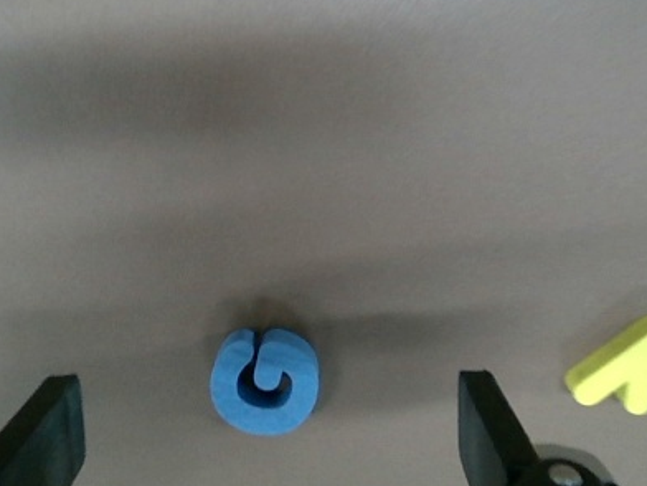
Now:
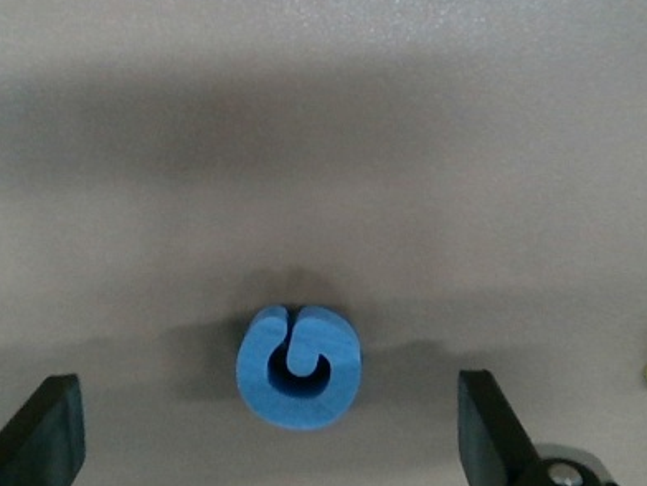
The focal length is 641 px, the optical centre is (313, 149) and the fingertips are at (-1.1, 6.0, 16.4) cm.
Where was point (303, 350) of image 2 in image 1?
[268, 368]
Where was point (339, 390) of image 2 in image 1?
[300, 401]
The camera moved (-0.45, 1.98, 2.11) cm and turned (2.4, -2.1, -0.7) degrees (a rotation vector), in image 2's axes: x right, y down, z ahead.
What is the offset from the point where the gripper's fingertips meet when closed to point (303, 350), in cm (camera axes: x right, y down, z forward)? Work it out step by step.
In image 1: (268, 368)
Lens distortion: small
With the camera's turn undone = (268, 368) rotated by (-2.4, 2.1, 0.7) degrees = (288, 398)
Shift in y = 398 - 350 = 48 px
Pixels from centre = 398 - 149 = 249 px
Depth = (focal length * move down - pixels from centre * move ahead) / shift = (641 * 1.98 - 249 * 2.11) / 48 = (1269.18 - 525.39) / 48 = 743.79 / 48 = 15.5 cm
Right of the camera = (x - centre x) * depth / focal length = (303 - 313) * 15.5 / 641 = -0.2 cm
Down from the camera = (y - centre y) * depth / focal length = (350 - 149) * 15.5 / 641 = 4.9 cm
From the fingertips = (right, down, depth) - fingertips = (-0.2, 4.9, 15.5) - (-1.1, 6.0, 16.4) = (0.9, -1.1, -0.9) cm
Between the fingers? maybe
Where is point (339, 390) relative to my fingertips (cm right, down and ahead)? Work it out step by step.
In image 1: (300, 401)
Lens distortion: small
With the camera's turn undone = (300, 401) rotated by (-2.4, 2.1, 0.7) degrees = (320, 432)
Shift in y = 432 - 390 = 42 px
Pixels from centre = 432 - 149 = 283 px
Depth = (focal length * move down - pixels from centre * move ahead) / shift = (641 * 1.98 - 283 * 2.11) / 42 = (1269.18 - 597.13) / 42 = 672.05 / 42 = 16.0 cm
Right of the camera = (x - centre x) * depth / focal length = (339 - 313) * 16.0 / 641 = 0.6 cm
Down from the camera = (y - centre y) * depth / focal length = (390 - 149) * 16.0 / 641 = 6.0 cm
From the fingertips = (right, down, depth) - fingertips = (0.6, 6.0, 16.0) - (-1.1, 6.0, 16.4) = (1.7, 0.0, -0.4) cm
Between the fingers? yes
